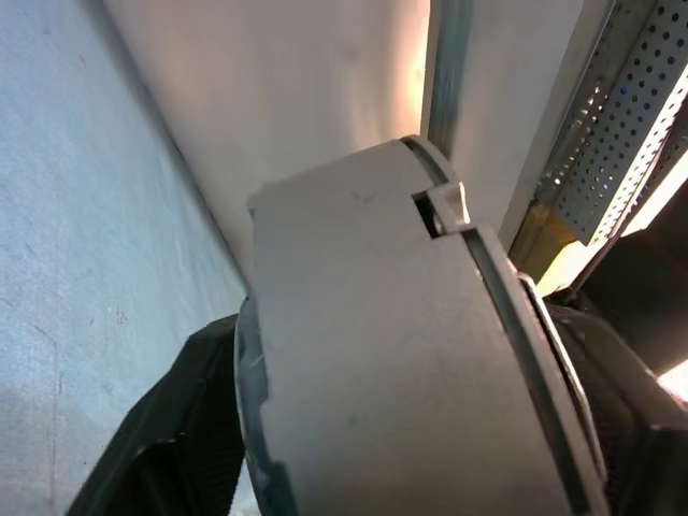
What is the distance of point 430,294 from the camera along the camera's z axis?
6.4 centimetres

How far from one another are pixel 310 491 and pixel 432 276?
3.6cm

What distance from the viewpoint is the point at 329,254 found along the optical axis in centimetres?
7.0

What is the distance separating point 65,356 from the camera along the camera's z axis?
6.58 inches

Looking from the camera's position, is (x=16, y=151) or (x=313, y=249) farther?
(x=16, y=151)

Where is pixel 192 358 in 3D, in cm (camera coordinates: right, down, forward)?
(-2.7, 1.7, 7.5)

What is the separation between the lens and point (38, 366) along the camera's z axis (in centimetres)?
14.9

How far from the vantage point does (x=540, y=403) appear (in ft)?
0.198

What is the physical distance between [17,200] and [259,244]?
0.158 meters

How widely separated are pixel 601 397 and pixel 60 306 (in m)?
0.195

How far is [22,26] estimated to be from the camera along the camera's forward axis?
0.242 meters

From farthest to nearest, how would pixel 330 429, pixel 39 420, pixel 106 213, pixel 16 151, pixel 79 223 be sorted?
1. pixel 106 213
2. pixel 79 223
3. pixel 16 151
4. pixel 39 420
5. pixel 330 429

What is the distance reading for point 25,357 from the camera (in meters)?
0.144

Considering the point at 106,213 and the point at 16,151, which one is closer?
the point at 16,151

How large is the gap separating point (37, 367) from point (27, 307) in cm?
2.3

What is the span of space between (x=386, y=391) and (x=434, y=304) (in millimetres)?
15

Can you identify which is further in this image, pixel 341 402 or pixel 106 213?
pixel 106 213

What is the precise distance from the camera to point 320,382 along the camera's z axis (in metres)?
0.062

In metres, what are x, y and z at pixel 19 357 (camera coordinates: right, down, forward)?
(-0.110, 0.031, 0.142)

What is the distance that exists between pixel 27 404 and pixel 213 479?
105 mm

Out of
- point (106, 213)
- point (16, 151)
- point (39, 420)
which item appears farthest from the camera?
point (106, 213)

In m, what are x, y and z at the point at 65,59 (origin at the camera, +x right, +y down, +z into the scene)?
(-0.193, -0.142, 0.288)

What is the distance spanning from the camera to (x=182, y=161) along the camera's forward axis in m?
0.641
